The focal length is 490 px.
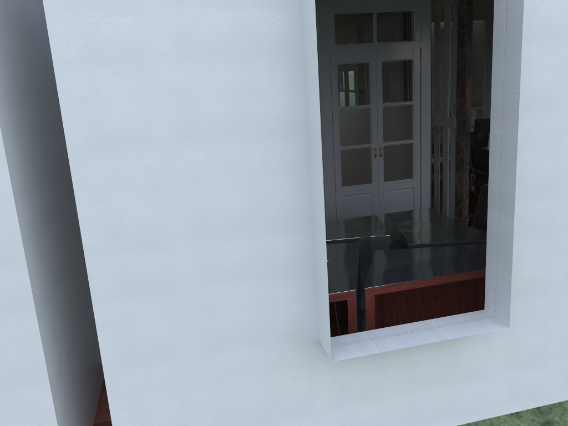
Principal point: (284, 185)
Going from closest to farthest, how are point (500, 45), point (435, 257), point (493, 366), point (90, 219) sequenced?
1. point (90, 219)
2. point (500, 45)
3. point (493, 366)
4. point (435, 257)

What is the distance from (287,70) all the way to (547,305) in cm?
199

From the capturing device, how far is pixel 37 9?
2.77m

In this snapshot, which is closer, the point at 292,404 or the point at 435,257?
the point at 292,404

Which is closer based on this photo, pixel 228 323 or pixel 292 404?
pixel 228 323

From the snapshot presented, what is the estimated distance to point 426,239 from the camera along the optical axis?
388 cm

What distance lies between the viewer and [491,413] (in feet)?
9.36

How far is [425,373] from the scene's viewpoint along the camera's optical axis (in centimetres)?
269

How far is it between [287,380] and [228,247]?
2.58 feet

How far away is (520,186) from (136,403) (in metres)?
2.22

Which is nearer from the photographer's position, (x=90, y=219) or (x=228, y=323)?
(x=90, y=219)

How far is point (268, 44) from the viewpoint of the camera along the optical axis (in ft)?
7.02

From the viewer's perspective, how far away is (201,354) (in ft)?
7.78

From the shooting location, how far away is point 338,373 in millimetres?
2565

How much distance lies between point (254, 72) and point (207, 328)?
1.22m

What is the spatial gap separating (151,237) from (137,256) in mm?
109

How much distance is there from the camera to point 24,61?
7.88 feet

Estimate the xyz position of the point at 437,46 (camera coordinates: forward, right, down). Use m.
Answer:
(5.71, 1.78, -1.61)

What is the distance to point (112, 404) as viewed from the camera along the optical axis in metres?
2.32

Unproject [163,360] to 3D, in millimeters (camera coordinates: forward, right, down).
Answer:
(2334, -571, 833)

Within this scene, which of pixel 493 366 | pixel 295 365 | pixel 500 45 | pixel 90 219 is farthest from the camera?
pixel 493 366

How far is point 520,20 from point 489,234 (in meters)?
1.06

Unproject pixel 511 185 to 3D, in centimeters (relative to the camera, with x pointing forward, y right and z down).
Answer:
(235, 109, 0)
